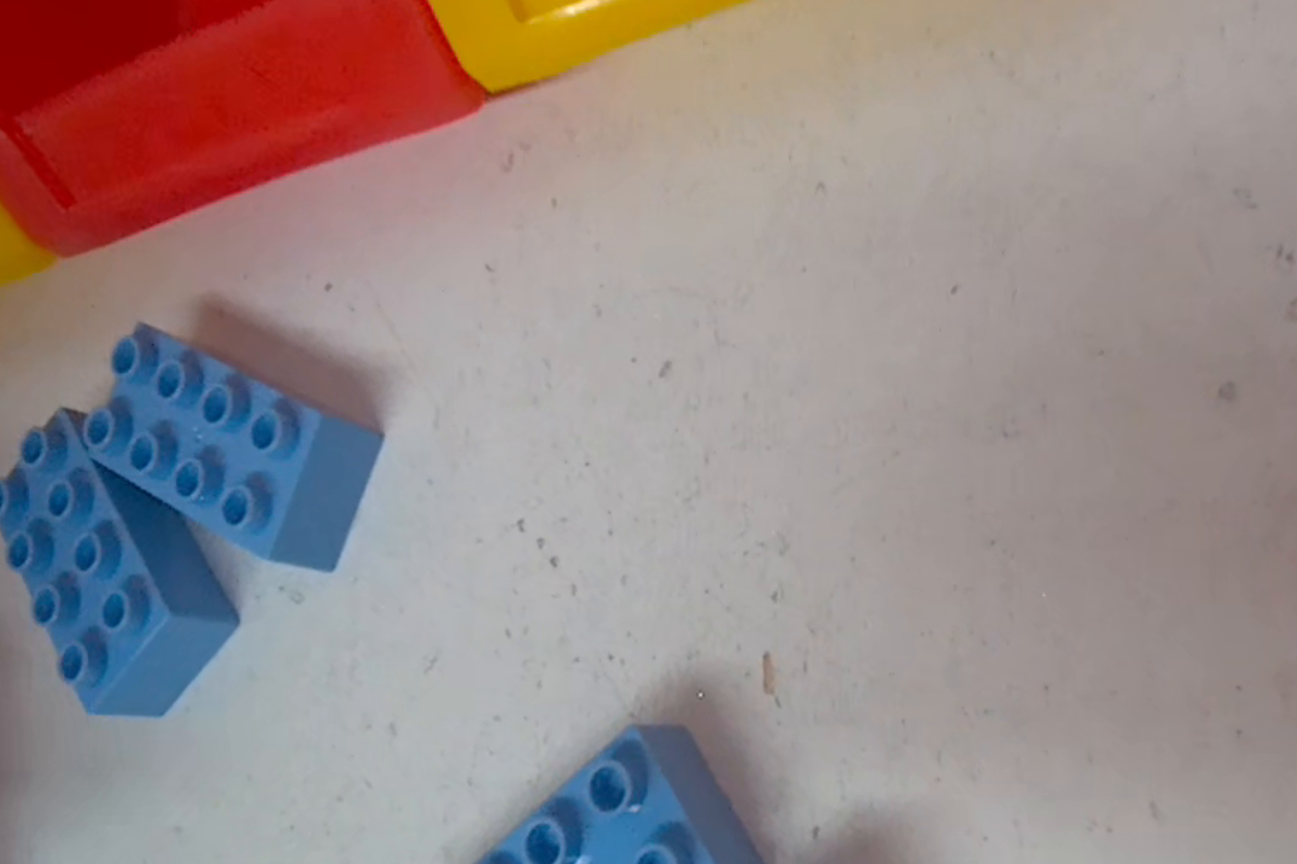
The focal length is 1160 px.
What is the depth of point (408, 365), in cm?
26.2
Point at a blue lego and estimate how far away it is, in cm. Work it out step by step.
Position in the image: (130, 609)
Opposite edges: (30, 433), (178, 697)
Span in pixels = √((178 − 30)² + (697 − 433)²) = 303 px
True span ≈ 6.7 cm
Depth = focal length × true span / span in pixels = 1160 × 6.7 / 303 = 25.7 cm
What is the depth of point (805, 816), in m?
0.214
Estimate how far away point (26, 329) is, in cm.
31.2
